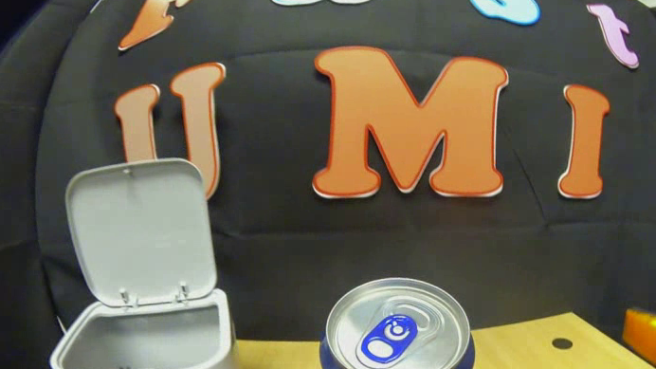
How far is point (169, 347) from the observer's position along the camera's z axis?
0.362 metres

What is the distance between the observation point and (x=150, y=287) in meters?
0.355

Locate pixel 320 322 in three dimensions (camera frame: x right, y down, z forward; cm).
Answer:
(-2.6, 32.6, 58.2)

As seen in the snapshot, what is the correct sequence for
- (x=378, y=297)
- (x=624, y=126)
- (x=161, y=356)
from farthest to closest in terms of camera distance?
(x=624, y=126)
(x=161, y=356)
(x=378, y=297)

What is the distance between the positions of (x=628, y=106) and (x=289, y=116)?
75.9cm

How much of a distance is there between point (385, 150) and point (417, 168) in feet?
0.223

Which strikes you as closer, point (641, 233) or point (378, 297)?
point (378, 297)

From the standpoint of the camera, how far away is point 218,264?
0.576m

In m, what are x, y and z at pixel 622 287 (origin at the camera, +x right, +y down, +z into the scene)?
(0.753, 0.271, 0.460)

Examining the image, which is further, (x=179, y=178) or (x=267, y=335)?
(x=267, y=335)

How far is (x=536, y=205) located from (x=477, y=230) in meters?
0.141

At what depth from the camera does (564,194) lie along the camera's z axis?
1.528 feet

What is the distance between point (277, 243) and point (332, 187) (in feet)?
0.525

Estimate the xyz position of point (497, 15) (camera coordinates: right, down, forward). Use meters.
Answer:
(0.312, -0.423, 0.468)

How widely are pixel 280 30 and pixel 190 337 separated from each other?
616mm

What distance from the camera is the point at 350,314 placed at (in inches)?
3.99

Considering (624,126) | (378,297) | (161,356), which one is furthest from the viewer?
(624,126)

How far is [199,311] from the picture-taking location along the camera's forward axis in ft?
1.227

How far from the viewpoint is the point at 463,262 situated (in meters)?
0.536

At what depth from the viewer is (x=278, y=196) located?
55.1 centimetres

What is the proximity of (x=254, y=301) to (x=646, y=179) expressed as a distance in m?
0.990

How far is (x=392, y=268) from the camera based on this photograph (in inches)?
21.71
